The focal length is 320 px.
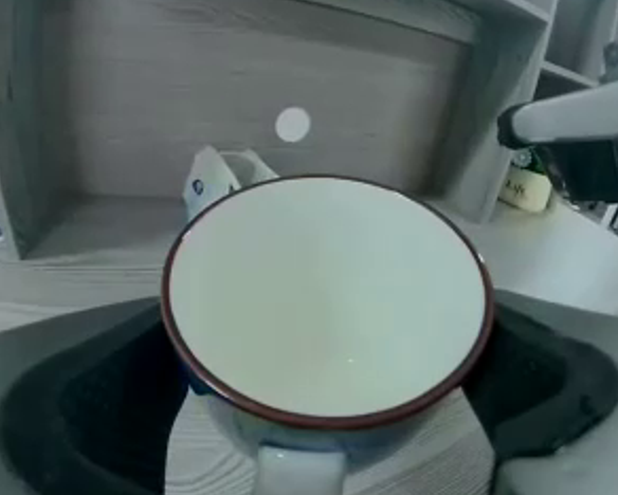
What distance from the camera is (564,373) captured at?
0.207ft

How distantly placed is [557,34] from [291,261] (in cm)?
77.3

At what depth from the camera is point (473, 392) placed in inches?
3.62

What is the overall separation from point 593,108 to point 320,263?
182 millimetres

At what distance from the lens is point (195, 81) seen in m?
0.333

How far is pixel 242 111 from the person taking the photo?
37.7 cm

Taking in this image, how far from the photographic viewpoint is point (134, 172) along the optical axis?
38.2 cm

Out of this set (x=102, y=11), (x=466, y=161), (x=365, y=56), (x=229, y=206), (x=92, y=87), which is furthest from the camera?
(x=466, y=161)

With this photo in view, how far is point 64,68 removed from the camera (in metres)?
0.271

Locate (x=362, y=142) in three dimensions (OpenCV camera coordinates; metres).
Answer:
(0.084, -0.159, 0.472)

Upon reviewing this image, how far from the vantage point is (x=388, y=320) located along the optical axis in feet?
0.279

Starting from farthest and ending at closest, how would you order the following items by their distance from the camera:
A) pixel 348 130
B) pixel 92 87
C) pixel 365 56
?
pixel 348 130 → pixel 365 56 → pixel 92 87

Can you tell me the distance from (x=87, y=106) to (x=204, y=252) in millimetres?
356

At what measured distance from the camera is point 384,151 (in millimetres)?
497

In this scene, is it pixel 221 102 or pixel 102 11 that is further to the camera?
pixel 221 102

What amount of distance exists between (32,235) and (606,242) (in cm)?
90.3

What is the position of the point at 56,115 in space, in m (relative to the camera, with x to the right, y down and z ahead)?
(-0.299, -0.130, 0.297)

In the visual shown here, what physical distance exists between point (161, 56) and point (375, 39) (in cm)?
28.5

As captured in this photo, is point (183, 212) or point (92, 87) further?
point (183, 212)

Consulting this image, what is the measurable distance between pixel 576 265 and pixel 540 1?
1.371 ft

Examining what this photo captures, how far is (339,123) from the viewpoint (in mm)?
437

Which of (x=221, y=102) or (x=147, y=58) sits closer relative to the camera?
(x=147, y=58)

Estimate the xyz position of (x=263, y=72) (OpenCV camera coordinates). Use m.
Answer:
(-0.060, -0.213, 0.353)
